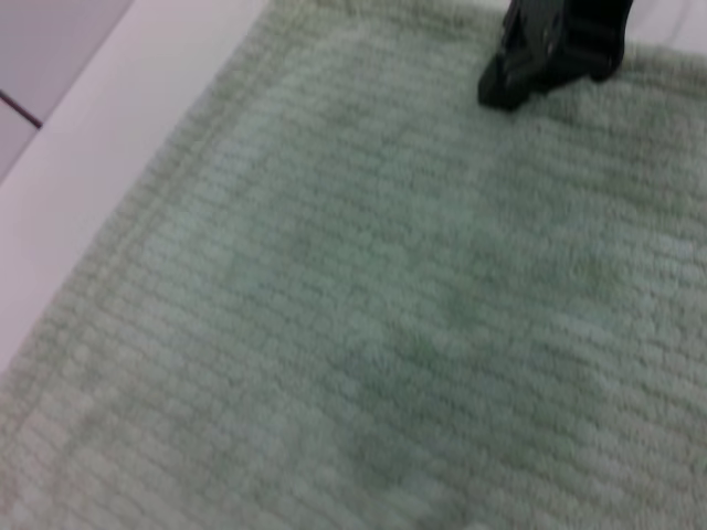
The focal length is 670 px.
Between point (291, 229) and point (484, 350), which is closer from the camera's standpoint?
point (484, 350)

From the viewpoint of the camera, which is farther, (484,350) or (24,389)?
(24,389)

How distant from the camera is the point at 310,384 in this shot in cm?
27.9

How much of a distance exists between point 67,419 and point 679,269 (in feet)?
0.868

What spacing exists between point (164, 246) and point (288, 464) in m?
0.125

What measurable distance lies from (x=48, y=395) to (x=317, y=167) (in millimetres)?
164

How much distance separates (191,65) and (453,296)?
0.666ft

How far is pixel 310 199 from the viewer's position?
315 mm

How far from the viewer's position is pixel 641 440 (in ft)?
0.782

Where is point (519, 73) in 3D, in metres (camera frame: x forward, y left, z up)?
(0.273, -0.070, 0.078)

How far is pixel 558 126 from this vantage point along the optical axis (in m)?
0.293

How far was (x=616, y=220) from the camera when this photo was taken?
0.889 ft

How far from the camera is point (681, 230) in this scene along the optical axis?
26.1 cm

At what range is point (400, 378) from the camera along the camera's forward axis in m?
0.270

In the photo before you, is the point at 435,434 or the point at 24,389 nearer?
the point at 435,434

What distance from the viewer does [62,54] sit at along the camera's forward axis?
38.0 cm

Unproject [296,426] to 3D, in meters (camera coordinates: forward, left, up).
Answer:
(0.274, 0.020, -0.065)

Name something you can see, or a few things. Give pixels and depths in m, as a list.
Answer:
- towel (365, 310): 0.285 m
- black block (547, 50): 0.250 m
